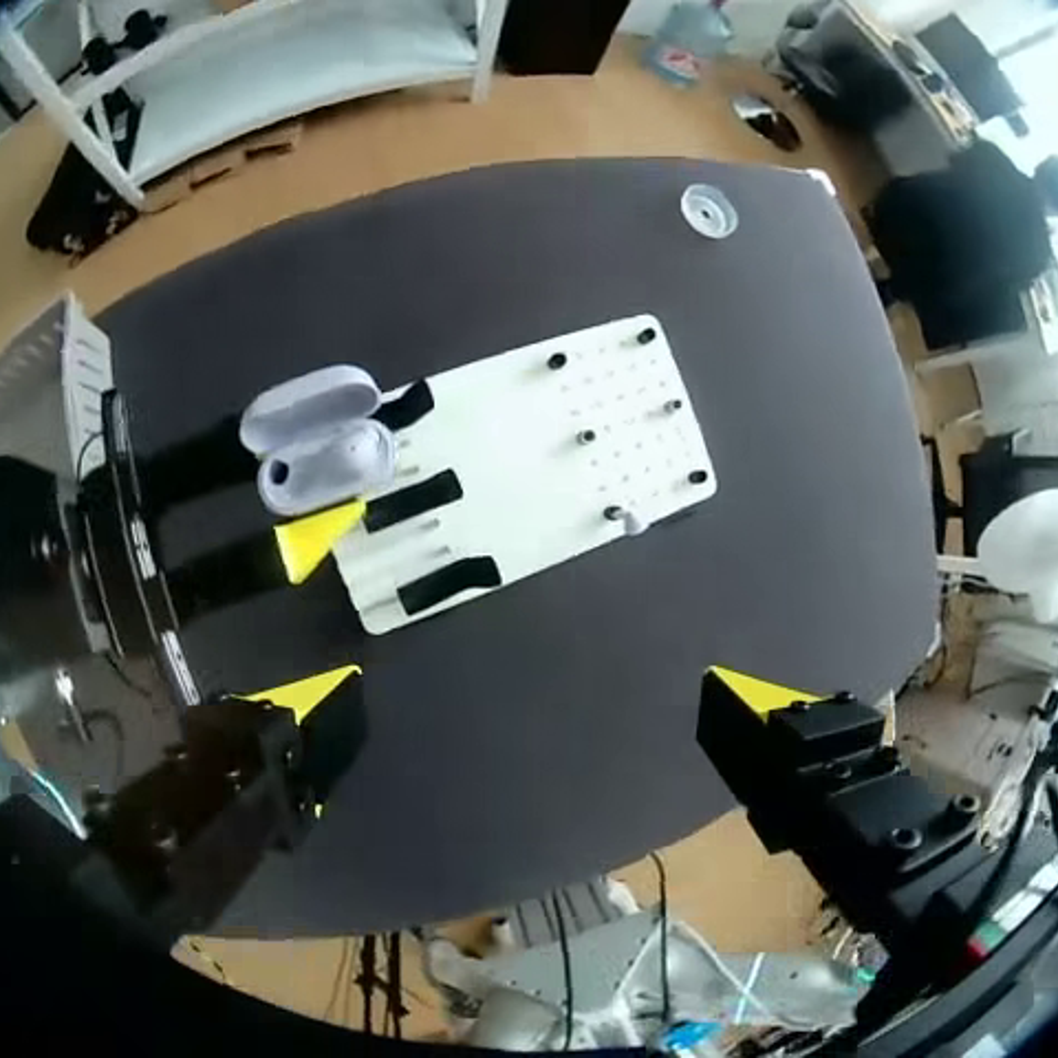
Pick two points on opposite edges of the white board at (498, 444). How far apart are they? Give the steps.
True size ≈ 15.6 cm
Endpoints: (466, 366), (549, 565)
Size in pixels = √((549 − 466)² + (565 − 366)²) = 216 px
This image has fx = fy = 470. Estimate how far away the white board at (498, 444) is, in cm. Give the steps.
Distance from the camera = focal length × true size ÷ size in pixels = 470 × 15.6 ÷ 216 = 33.9 cm
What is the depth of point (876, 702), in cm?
45.4
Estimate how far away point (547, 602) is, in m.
0.341
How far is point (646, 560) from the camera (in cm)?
36.0
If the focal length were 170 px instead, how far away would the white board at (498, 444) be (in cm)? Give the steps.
Distance from the camera = focal length × true size ÷ size in pixels = 170 × 15.6 ÷ 216 = 12.3 cm
